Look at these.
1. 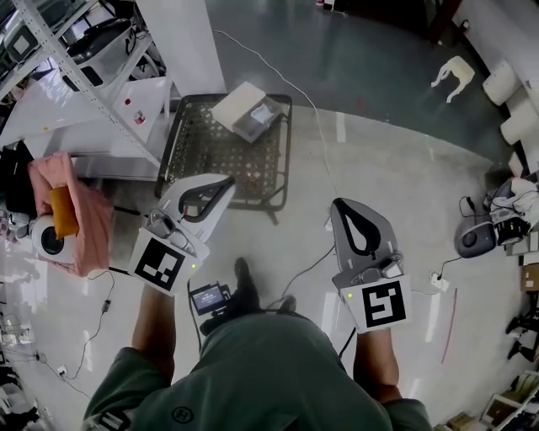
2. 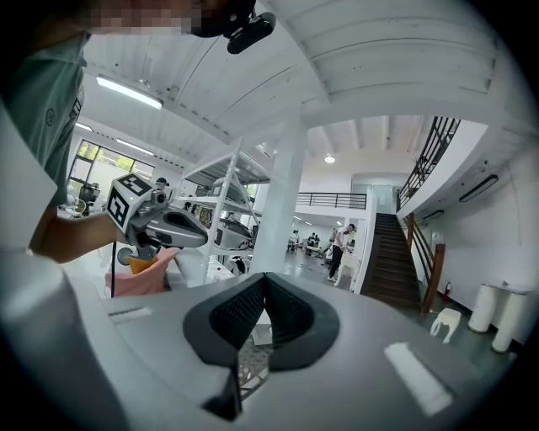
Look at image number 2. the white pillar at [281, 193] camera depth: 1.2 meters
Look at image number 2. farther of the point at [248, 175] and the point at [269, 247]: the point at [248, 175]
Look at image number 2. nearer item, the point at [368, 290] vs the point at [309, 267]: the point at [368, 290]
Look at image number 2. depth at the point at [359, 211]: 5.6 meters
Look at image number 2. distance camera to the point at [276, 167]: 1.3 meters
